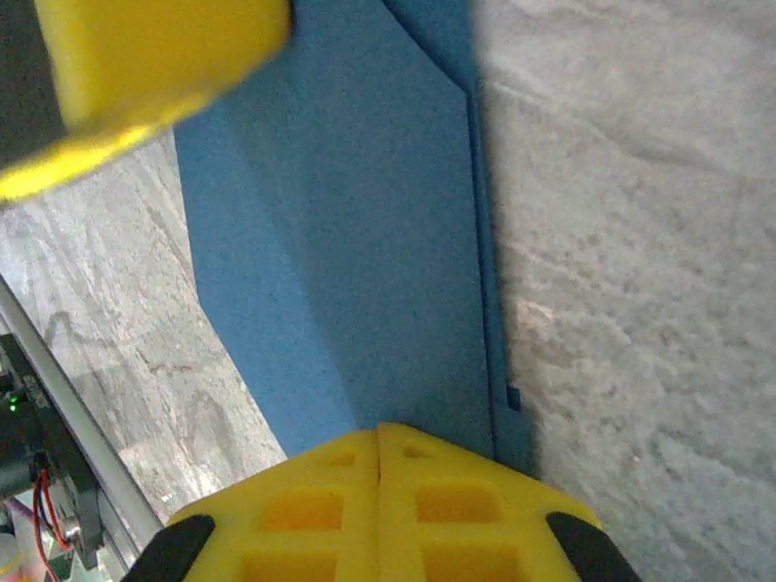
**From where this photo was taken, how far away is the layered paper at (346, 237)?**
approximately 9.1 centimeters

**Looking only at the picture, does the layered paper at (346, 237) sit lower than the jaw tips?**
no

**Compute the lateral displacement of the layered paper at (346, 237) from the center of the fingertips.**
0.6 centimeters to the left

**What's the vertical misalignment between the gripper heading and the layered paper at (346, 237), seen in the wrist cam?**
3.5 centimeters up

